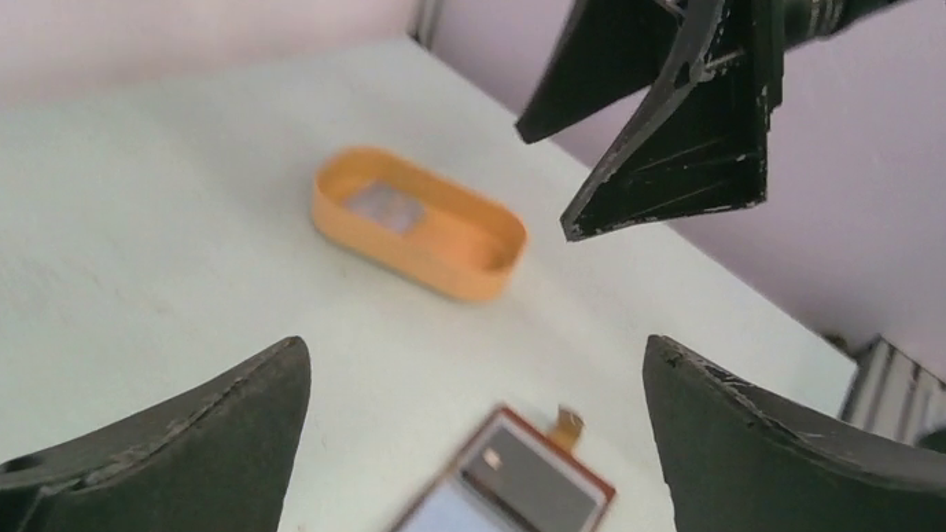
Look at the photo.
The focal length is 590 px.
To grab the card holder seen at 501,521, do I steer left or right?
A) left
B) right
B) right
how much further forward from fingertips to the card holder seen at 501,521
A) 4 cm
B) 8 cm
A) 4 cm
